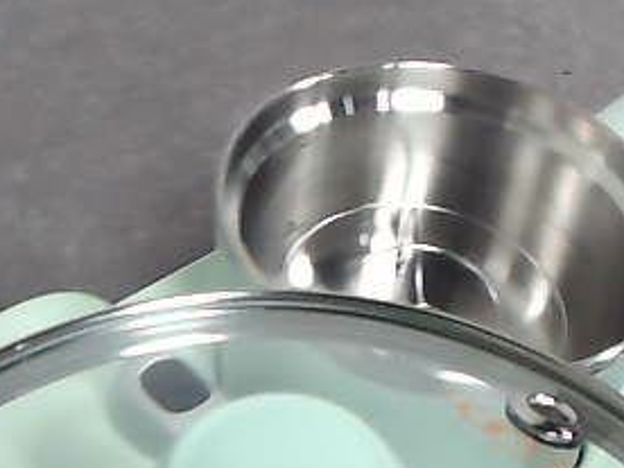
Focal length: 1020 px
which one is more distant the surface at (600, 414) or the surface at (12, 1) The surface at (12, 1).
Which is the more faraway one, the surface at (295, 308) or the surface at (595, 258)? The surface at (595, 258).
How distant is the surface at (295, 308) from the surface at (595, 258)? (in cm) 20.8 centimeters.
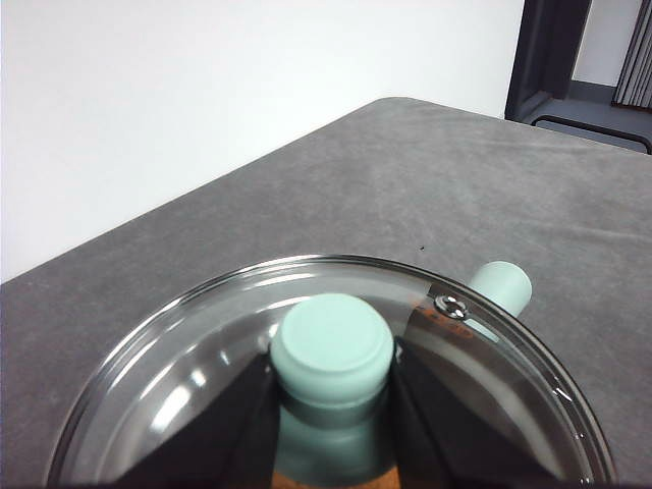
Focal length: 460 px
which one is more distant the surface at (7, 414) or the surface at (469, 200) The surface at (469, 200).
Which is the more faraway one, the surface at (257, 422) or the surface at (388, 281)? The surface at (388, 281).
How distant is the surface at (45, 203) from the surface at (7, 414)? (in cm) 21.0 centimeters.
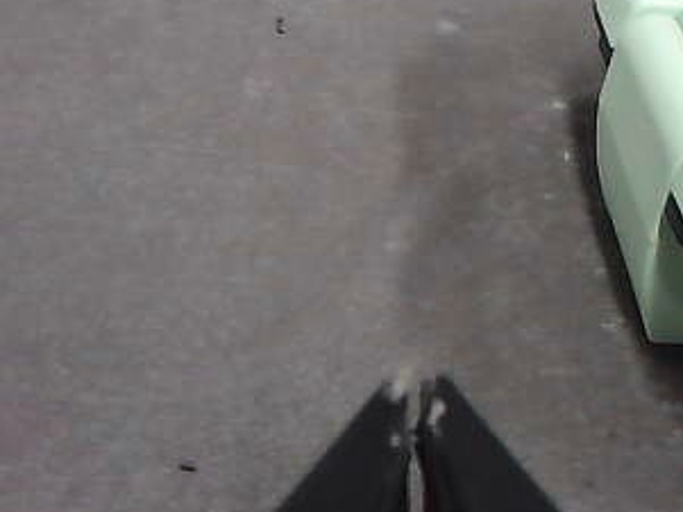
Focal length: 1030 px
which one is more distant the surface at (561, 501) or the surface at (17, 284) The surface at (17, 284).
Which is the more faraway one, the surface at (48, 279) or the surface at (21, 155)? The surface at (21, 155).
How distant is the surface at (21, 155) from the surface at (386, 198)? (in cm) 12.7 centimeters.
